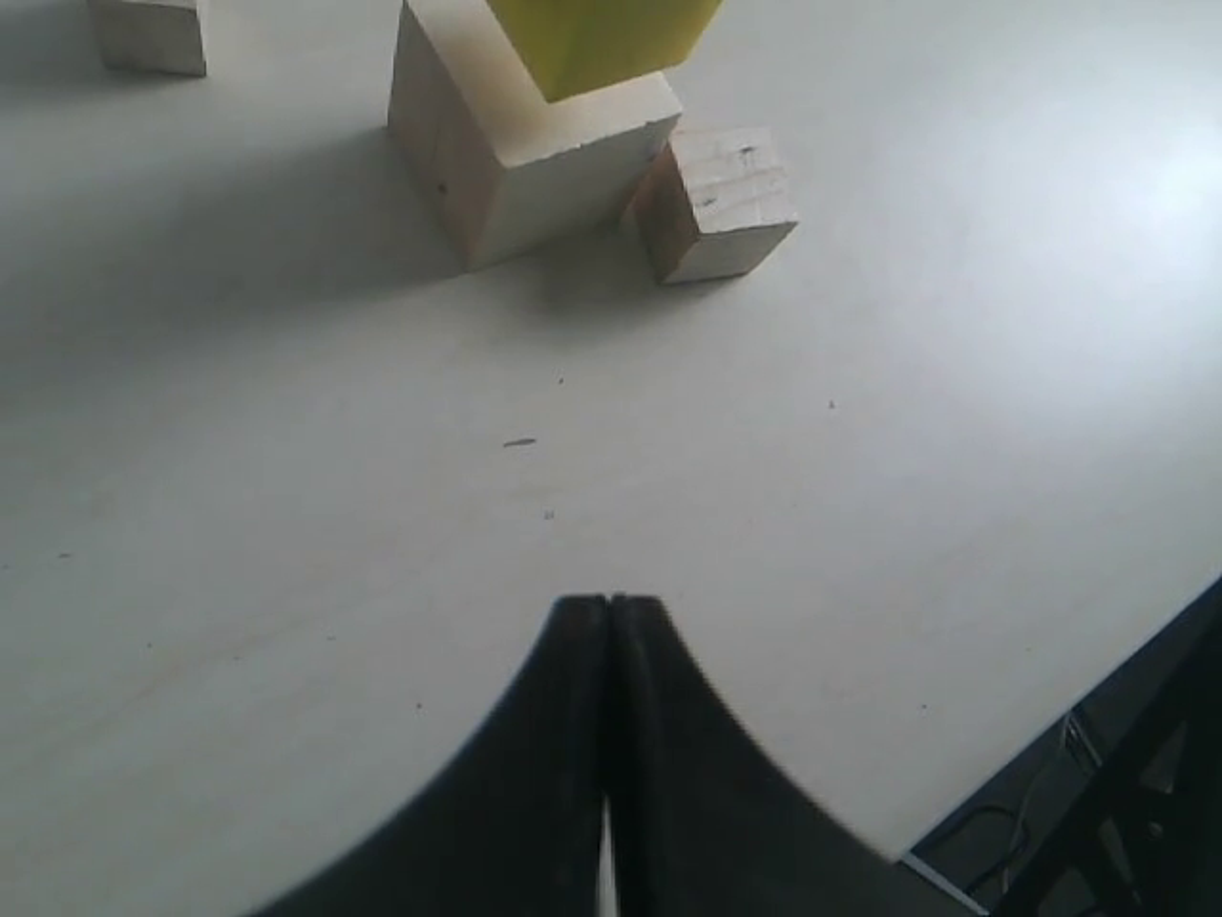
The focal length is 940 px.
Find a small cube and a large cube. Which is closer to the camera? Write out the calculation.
Small cube: at (711, 211), depth ≈ 38.9 cm
Large cube: at (520, 170), depth ≈ 33.8 cm
Comparison: 33.8 < 38.9
Answer: large cube
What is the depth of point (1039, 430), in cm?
46.3
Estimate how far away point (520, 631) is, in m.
0.357
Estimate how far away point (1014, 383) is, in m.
0.468
